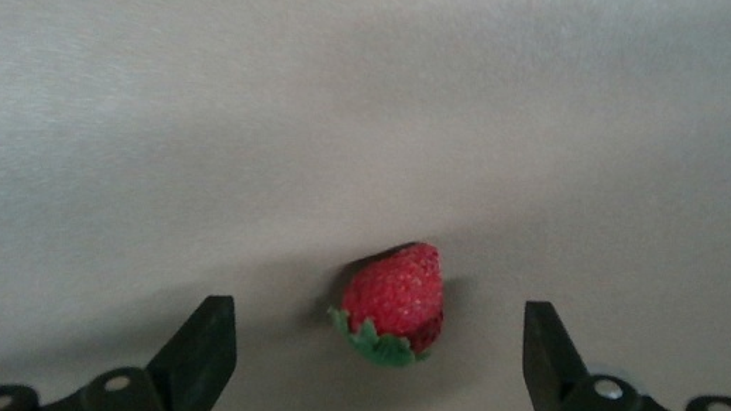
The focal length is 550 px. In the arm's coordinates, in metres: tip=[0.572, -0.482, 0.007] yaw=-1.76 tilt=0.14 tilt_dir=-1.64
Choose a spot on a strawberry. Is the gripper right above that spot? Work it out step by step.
Strawberry: at (388, 314)
Going straight down, the gripper lands at: (379, 335)
Error right in the picture ~ 0.002 m
Error up in the picture ~ 0.013 m
Picture right, in the arm's axes = (cos(yaw), sin(yaw)) = (cos(-1.76), sin(-1.76)) = (-0.188, -0.982)
Picture up, in the arm's axes = (-sin(yaw), cos(yaw)) = (0.982, -0.188)
Move = error right * picture right + error up * picture up = 0.002 * (-0.188, -0.982) + 0.013 * (0.982, -0.188) = (0.012, -0.004) m
New position = tip + move = (0.572, -0.482) + (0.012, -0.004) = (0.584, -0.486) m
Distance to move = sqrt(0.012**2 + (-0.004)**2) = 0.013 m
Lined up (within 0.02 m)? 0.013 < 0.02, so yes
